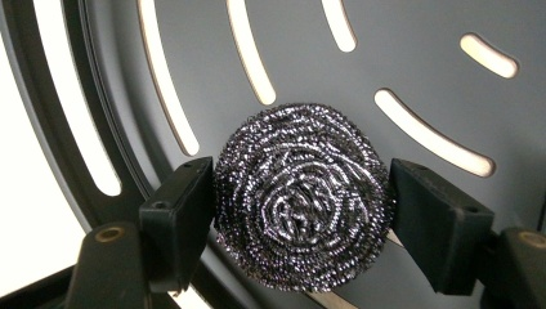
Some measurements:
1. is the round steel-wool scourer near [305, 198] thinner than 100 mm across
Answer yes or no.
yes
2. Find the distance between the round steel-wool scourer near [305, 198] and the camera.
0.072 m
